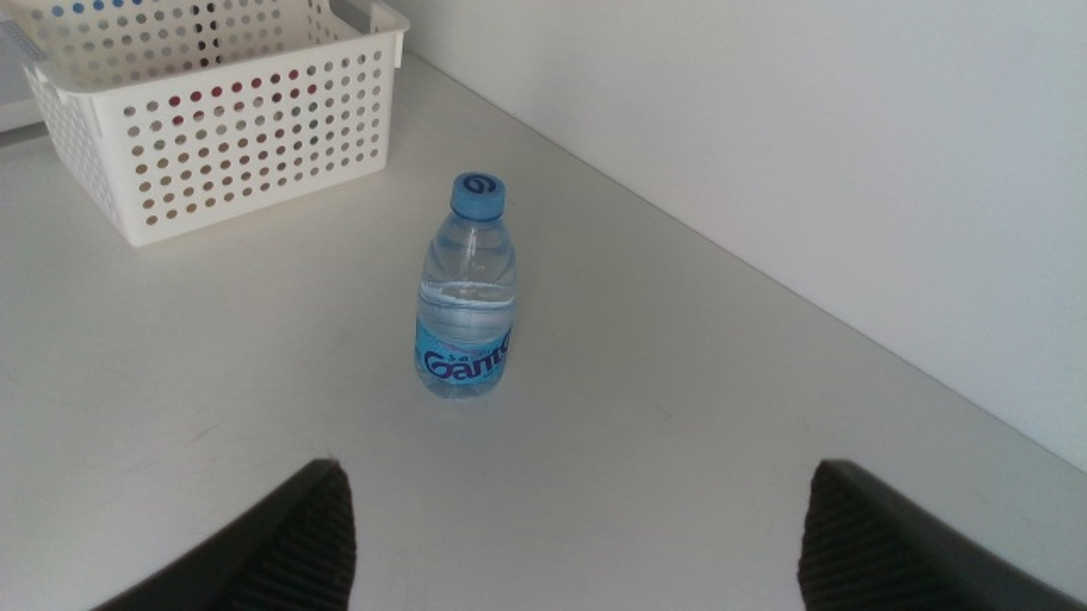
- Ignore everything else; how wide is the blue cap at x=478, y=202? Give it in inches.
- approx. 1.2 inches
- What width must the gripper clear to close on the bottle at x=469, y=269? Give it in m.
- approx. 0.060 meters
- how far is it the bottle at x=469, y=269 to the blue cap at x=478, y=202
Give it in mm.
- approx. 42 millimeters
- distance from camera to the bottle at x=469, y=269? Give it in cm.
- approx. 45.9 centimeters
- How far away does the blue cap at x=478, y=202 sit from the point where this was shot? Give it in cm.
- approx. 44.1 centimeters
